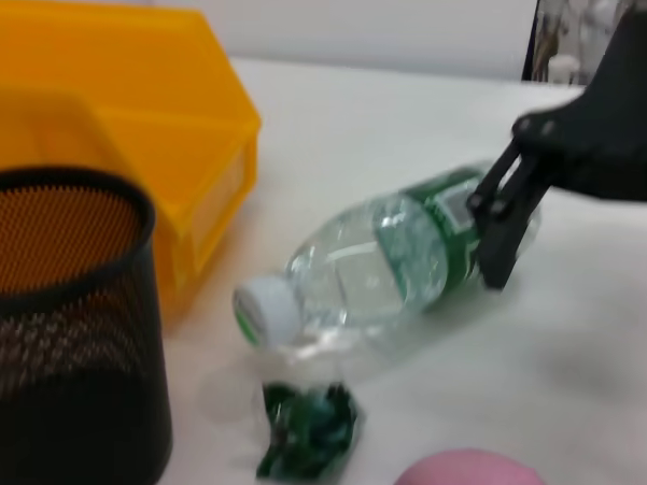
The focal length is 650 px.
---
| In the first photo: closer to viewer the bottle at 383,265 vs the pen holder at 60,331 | the pen holder |
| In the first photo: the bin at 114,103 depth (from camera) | 15.7 inches |
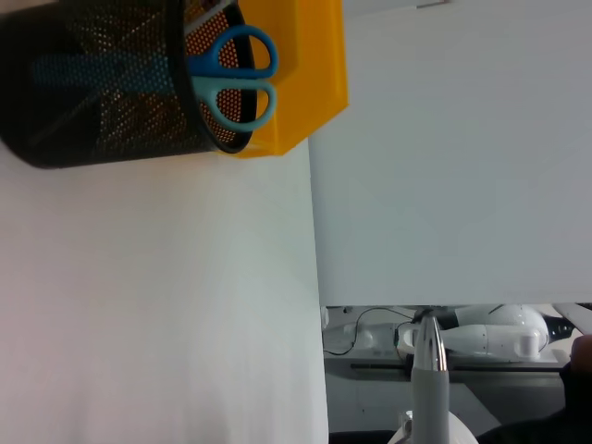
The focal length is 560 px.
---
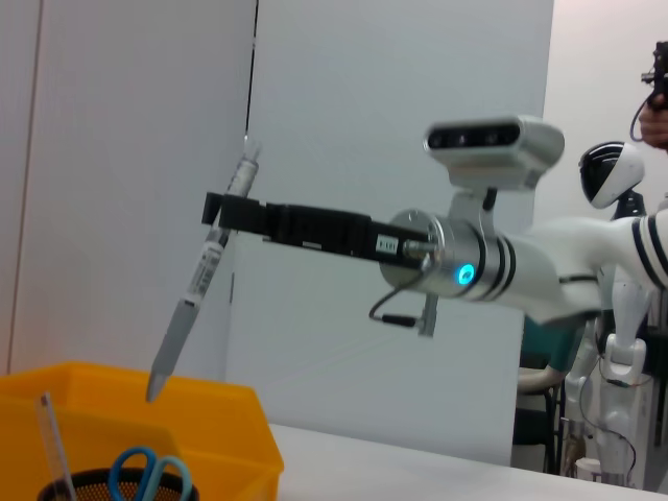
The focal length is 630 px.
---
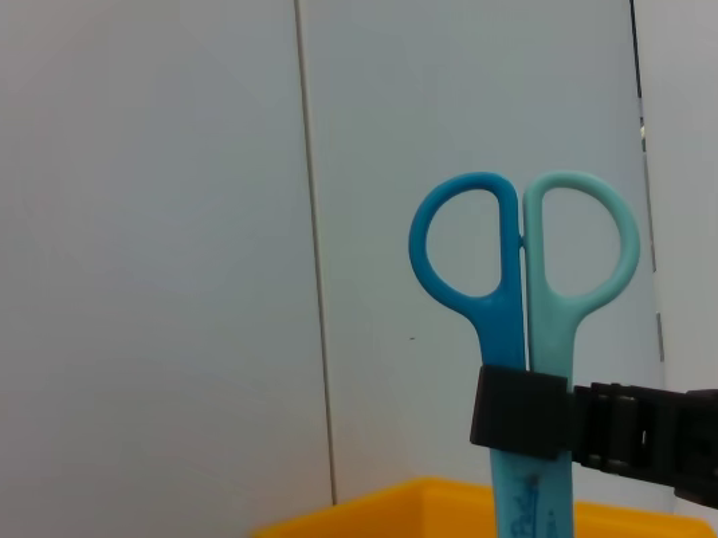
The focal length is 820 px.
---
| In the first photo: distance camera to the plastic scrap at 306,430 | 9.6 inches |
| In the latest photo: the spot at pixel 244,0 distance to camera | 18.1 inches |
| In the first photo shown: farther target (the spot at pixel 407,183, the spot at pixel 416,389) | the spot at pixel 407,183 |
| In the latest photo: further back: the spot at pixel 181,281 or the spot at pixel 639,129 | the spot at pixel 639,129 |
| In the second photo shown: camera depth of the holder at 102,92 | 9.7 inches |
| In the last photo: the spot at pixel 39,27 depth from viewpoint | 14.9 inches |
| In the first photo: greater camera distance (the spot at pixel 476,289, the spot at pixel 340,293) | the spot at pixel 476,289 |
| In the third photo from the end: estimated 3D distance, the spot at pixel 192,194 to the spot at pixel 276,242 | 7.8 inches |
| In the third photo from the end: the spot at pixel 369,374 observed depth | 75.9 inches |
